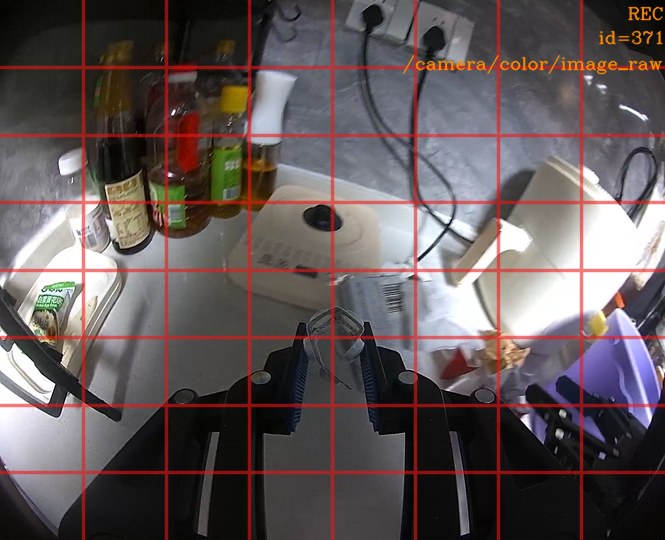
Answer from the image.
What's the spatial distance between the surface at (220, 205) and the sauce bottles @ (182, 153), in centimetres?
10.9 centimetres
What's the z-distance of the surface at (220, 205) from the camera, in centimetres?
32.9 centimetres
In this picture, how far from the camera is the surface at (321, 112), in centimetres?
33.9 centimetres
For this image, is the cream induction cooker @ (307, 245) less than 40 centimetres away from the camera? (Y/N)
Y
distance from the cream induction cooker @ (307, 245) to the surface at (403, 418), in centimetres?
25.5 centimetres
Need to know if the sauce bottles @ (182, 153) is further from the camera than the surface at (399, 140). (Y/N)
N
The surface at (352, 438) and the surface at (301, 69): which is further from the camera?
the surface at (301, 69)
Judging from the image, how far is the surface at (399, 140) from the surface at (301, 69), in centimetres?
18.8 centimetres
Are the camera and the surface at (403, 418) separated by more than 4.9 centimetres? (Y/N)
Y
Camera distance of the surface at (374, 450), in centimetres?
17.4 centimetres
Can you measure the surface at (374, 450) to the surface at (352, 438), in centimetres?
2.3 centimetres
